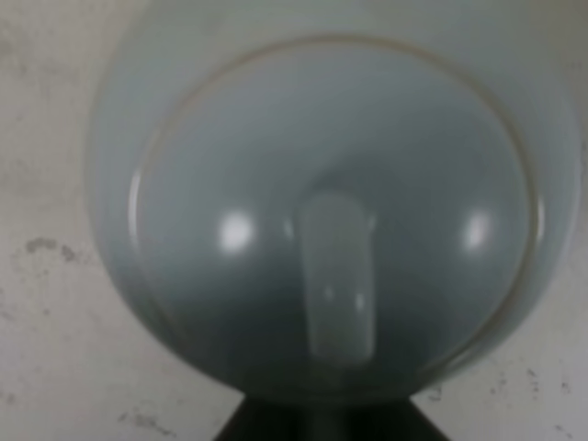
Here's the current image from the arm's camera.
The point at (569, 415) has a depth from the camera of 163 mm.
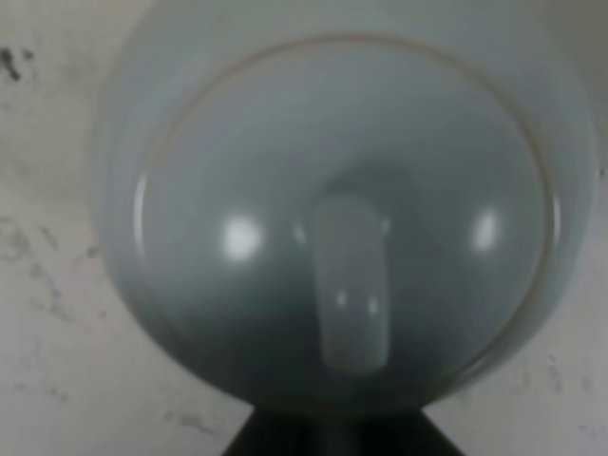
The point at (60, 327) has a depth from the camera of 180 mm.
